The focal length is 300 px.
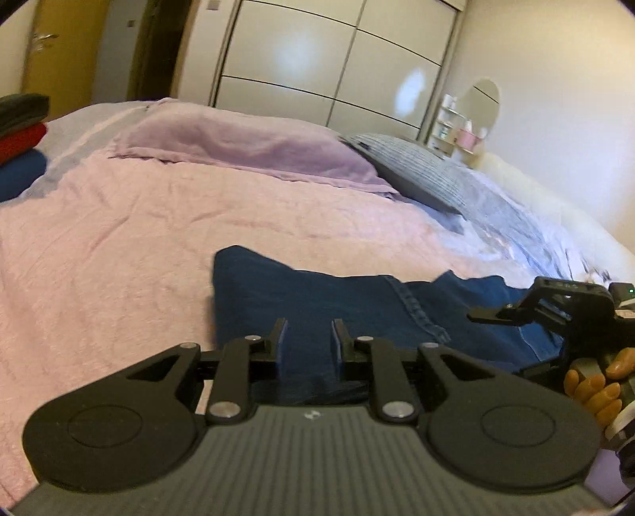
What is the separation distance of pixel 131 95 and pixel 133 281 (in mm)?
3032

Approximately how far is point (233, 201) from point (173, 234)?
0.159m

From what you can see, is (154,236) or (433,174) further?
(433,174)

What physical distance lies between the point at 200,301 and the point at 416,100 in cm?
253.9

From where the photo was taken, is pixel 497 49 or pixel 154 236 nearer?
pixel 154 236

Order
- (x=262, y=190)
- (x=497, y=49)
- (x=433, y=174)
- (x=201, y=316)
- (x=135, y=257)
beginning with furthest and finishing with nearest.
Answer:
(x=497, y=49) → (x=433, y=174) → (x=262, y=190) → (x=135, y=257) → (x=201, y=316)

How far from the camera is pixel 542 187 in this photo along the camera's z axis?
115.8 centimetres

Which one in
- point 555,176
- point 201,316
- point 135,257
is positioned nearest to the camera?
point 201,316

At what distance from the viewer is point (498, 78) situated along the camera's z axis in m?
1.545

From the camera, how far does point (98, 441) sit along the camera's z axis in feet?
0.136

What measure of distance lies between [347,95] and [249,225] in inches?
78.72

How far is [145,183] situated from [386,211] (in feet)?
1.716

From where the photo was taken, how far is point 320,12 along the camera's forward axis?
163.3cm

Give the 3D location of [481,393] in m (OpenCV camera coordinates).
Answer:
(0.042, 0.034, 0.060)

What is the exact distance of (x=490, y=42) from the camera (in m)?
1.546

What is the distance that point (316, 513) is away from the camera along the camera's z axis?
34 millimetres

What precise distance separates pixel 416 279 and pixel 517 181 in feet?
4.237

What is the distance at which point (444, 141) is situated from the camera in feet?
6.685

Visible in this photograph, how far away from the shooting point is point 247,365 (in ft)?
0.272

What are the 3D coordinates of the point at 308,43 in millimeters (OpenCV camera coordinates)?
(-24, -1547, 1756)

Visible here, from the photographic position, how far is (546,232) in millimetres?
847

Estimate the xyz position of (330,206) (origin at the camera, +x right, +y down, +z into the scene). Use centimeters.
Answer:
(3.8, -10.6, 62.0)

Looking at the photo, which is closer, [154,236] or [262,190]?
[154,236]
